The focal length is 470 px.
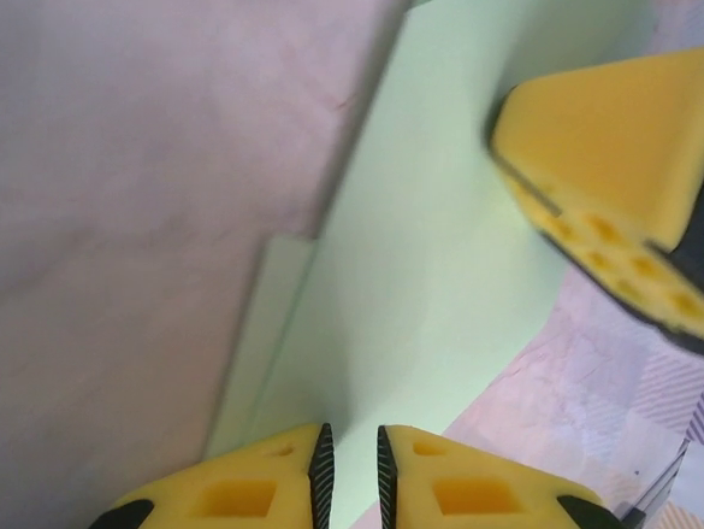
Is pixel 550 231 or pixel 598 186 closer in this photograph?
pixel 598 186

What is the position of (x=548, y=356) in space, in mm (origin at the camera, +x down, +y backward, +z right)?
(32, -167, 69)

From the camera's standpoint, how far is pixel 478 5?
8.9cm

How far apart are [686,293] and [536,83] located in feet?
0.165

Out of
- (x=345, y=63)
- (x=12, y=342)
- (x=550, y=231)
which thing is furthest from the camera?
(x=550, y=231)

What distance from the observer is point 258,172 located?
6.8cm

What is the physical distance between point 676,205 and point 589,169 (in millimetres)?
15

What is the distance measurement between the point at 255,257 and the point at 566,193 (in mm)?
61

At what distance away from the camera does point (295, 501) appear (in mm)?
62

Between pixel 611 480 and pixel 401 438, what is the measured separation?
1.013ft

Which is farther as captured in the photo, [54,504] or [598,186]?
[598,186]

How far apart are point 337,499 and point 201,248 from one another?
69 mm

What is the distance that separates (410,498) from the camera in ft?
0.206

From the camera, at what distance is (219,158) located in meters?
0.063

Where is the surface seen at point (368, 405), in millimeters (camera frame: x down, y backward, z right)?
(30, -102, 4)

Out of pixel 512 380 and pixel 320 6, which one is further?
pixel 512 380

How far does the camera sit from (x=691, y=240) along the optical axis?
3.07 inches

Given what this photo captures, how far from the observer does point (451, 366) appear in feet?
0.399

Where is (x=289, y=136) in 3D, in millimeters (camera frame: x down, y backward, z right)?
(-19, -69, -9)

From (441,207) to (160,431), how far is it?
6.6cm

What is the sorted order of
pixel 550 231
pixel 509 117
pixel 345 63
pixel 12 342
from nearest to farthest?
pixel 12 342, pixel 345 63, pixel 509 117, pixel 550 231

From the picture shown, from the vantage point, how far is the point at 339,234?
0.268 feet

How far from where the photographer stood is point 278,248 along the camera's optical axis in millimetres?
74
